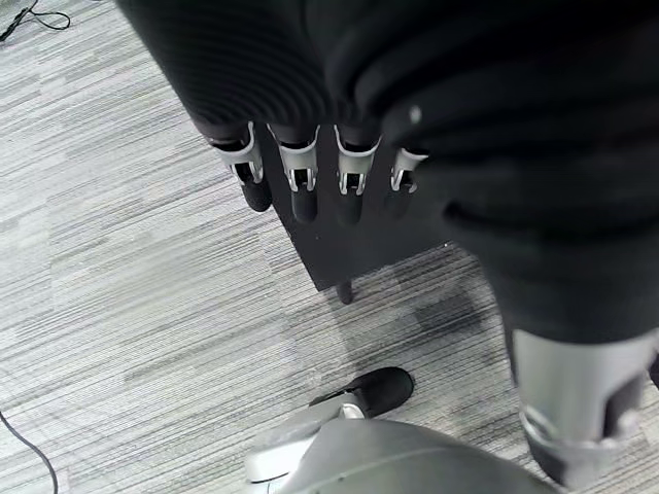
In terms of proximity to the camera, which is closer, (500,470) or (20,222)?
(500,470)

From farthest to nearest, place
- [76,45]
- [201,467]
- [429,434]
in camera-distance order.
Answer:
[76,45], [201,467], [429,434]

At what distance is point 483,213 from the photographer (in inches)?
3.22

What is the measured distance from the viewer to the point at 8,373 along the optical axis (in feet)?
2.121

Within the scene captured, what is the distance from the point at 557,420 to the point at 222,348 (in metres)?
0.610

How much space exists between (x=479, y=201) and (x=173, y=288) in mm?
711

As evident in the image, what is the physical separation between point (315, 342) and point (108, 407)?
40.6cm

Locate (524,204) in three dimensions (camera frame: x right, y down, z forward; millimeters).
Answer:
(43, -14, 74)

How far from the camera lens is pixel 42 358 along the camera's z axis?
65.0 centimetres

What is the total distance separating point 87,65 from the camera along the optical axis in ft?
3.147

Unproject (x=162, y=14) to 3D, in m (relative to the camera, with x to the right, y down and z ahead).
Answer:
(-0.044, -0.064, 0.083)

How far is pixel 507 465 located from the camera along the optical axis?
0.443 feet

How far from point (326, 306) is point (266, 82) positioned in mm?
559

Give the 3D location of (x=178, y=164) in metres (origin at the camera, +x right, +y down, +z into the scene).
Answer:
(-0.388, -0.248, 0.797)

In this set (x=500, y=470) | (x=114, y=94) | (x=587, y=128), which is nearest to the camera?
(x=587, y=128)

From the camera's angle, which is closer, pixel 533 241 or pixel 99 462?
pixel 533 241

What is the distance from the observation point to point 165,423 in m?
0.591

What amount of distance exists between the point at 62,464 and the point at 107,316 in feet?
0.895

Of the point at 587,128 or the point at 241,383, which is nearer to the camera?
the point at 587,128

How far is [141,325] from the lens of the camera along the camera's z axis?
0.657 metres

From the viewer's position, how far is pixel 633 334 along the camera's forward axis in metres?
0.080

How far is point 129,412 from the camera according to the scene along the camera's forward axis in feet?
1.976

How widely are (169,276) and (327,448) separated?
0.630 metres
